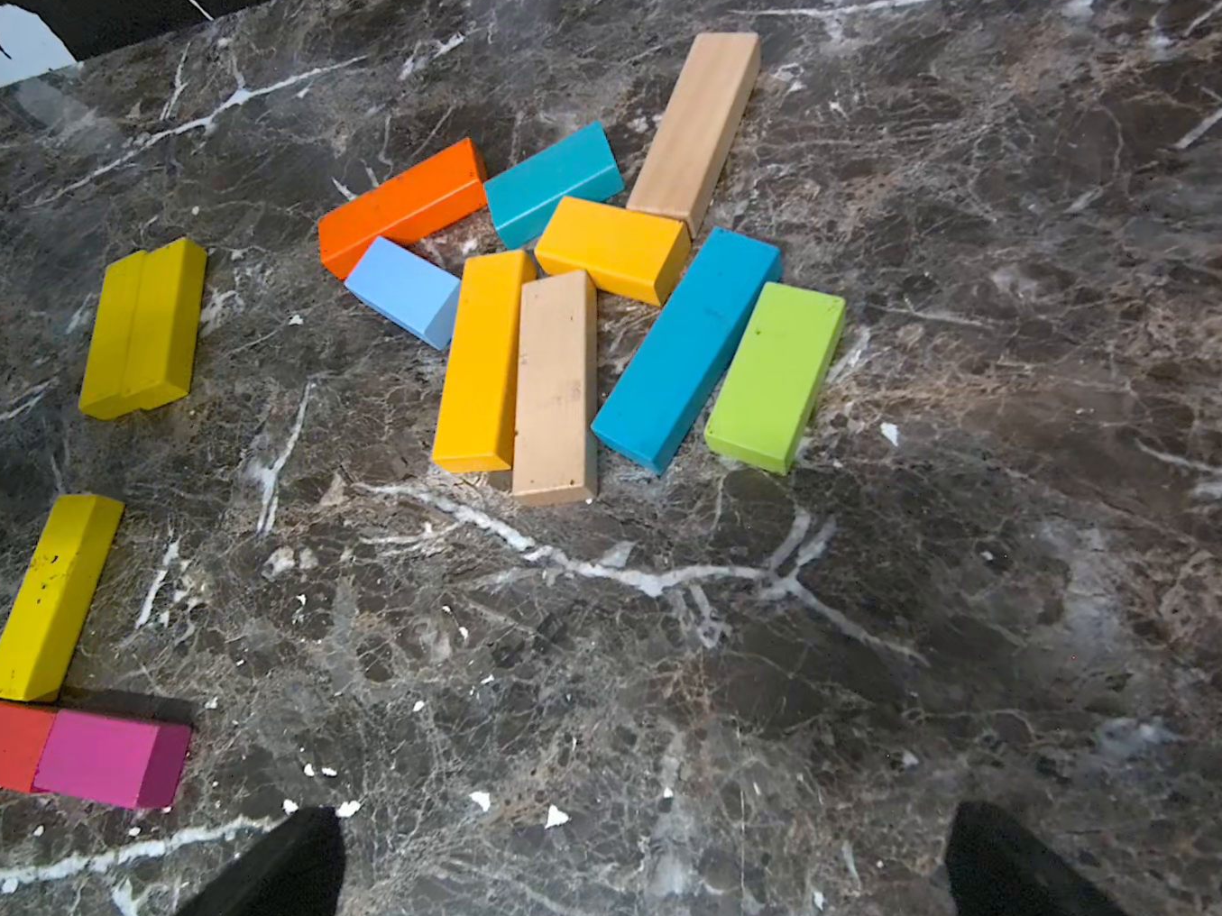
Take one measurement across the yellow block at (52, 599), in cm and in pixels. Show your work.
Actual size ≈ 3.3 cm
Opposite edges: (21, 587), (86, 612)
Size in the image = sqrt((86 - 21)^2 + (612 - 587)^2) = 70 px
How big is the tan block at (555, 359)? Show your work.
Actual size ≈ 9.1 cm
Opposite edges: (555, 276), (555, 503)
Size in the image = 503 - 276 = 227 px
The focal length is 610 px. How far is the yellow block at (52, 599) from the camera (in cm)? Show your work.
Distance from the camera = focal length * actual size / size in the image = 610 * 3.3 / 70 = 28.8 cm
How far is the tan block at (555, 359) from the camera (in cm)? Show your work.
Distance from the camera = focal length * actual size / size in the image = 610 * 9.1 / 227 = 24.5 cm
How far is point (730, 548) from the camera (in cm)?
21.2
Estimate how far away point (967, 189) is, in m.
0.228
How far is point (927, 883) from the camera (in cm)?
16.7
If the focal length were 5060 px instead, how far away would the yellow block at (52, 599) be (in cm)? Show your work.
Distance from the camera = focal length * actual size / size in the image = 5060 * 3.3 / 70 = 238.5 cm
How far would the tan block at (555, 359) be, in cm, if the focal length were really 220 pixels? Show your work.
Distance from the camera = focal length * actual size / size in the image = 220 * 9.1 / 227 = 8.8 cm
